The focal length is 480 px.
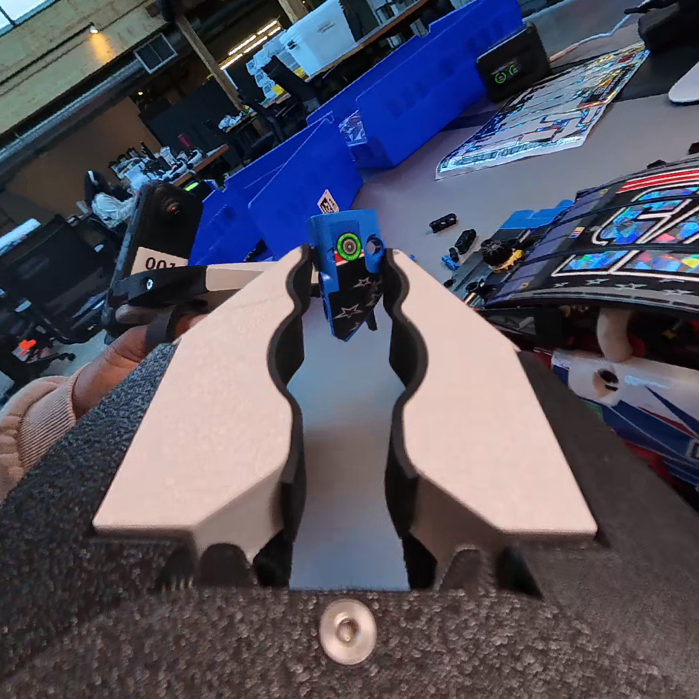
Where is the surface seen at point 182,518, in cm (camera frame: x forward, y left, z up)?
(6.7, 2.3, -2.2)

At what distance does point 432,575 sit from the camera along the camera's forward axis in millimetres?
183

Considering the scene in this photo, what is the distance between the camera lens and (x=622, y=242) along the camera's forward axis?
0.148m

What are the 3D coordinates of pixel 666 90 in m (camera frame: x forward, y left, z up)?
(0.348, -0.245, 0.203)

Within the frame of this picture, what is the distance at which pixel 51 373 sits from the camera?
4.260 m

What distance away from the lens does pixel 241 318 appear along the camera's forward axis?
10.2 centimetres

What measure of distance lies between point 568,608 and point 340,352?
29.3 cm

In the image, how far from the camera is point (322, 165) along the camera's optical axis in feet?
1.798

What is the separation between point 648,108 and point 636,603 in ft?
1.330

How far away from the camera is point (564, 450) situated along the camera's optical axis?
2.99 inches

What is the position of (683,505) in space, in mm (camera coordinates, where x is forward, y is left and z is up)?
(69, -46, -21)

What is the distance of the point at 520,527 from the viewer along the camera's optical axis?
6.6 cm

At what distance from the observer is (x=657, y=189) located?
0.157 metres

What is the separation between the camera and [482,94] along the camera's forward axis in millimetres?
625
